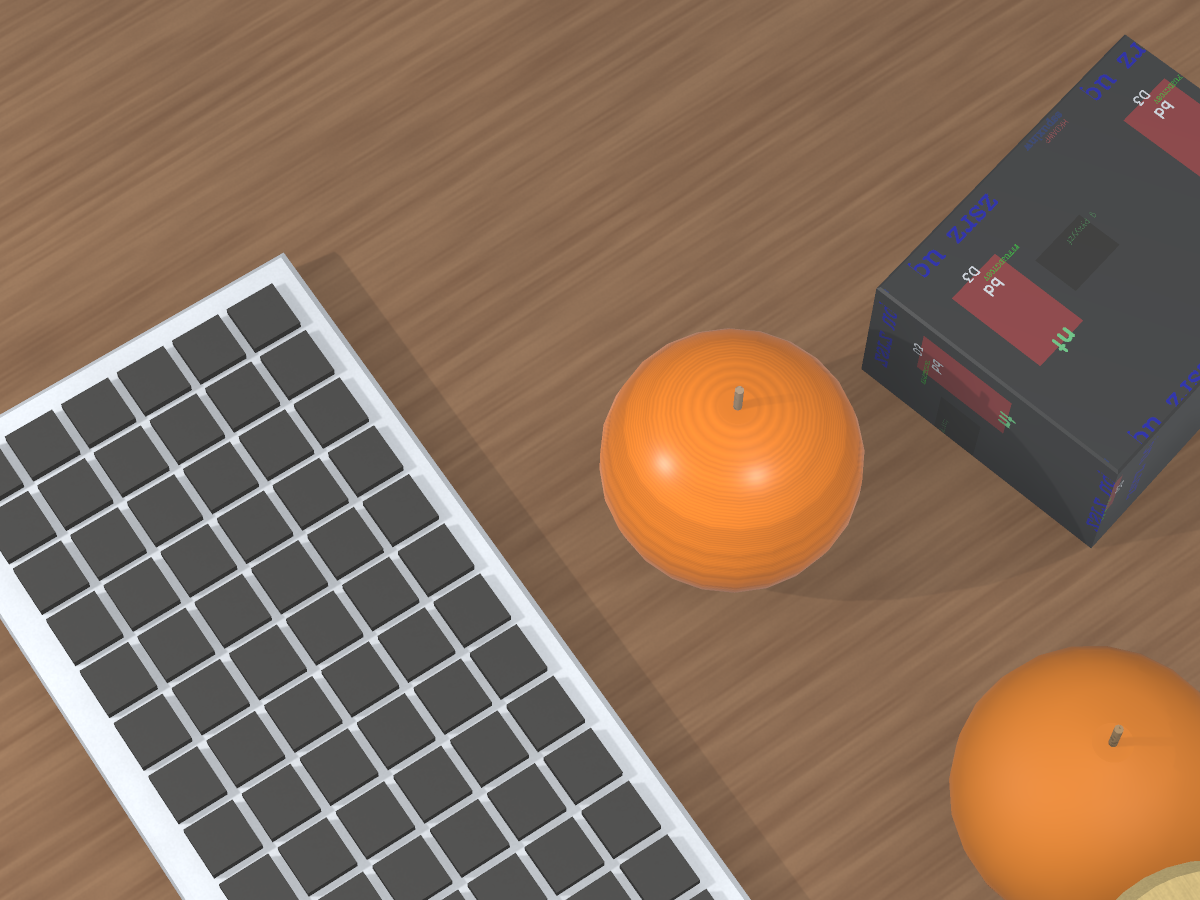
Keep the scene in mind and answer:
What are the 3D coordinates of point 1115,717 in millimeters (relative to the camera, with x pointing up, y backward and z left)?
(-71, -876, -137)

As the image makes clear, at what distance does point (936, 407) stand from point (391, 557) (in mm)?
168

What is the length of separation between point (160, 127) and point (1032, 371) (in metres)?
0.288

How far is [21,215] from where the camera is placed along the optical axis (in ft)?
3.345

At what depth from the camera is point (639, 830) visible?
0.919 m

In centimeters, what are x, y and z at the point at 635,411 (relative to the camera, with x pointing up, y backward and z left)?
(1.1, -92.7, -1.0)

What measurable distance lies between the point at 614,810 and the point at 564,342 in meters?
0.157

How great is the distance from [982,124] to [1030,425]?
5.23 inches

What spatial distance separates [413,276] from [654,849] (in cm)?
20.3

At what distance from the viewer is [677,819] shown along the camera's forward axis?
0.923 meters

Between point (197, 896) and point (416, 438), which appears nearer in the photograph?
point (197, 896)

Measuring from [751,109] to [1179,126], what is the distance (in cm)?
13.9

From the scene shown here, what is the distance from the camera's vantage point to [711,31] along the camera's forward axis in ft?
3.450

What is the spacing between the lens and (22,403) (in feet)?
3.207

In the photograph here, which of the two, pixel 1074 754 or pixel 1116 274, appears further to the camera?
pixel 1116 274

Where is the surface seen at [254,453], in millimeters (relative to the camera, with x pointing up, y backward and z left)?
(-1, -967, 101)

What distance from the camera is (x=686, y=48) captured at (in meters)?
1.049

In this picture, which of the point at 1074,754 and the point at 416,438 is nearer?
the point at 1074,754

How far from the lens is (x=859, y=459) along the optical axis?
93.7 centimetres

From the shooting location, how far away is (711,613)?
965mm

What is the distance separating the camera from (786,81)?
1.044 m
